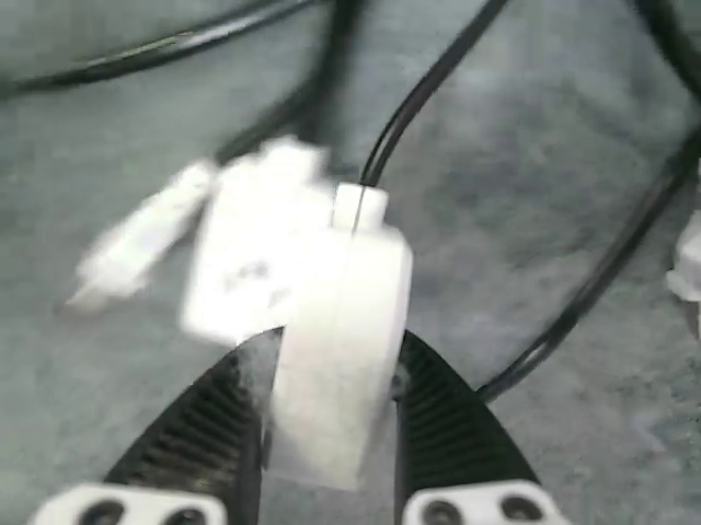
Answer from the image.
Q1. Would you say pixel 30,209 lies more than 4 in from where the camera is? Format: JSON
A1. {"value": true}

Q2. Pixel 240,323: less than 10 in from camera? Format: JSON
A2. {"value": true}

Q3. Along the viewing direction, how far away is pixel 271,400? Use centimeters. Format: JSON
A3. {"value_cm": 10.5}

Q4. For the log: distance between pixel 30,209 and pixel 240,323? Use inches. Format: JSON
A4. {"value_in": 2.7}

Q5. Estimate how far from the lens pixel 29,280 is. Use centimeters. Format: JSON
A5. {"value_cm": 14.8}

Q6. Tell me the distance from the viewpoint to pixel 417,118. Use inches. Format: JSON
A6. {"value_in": 4.9}

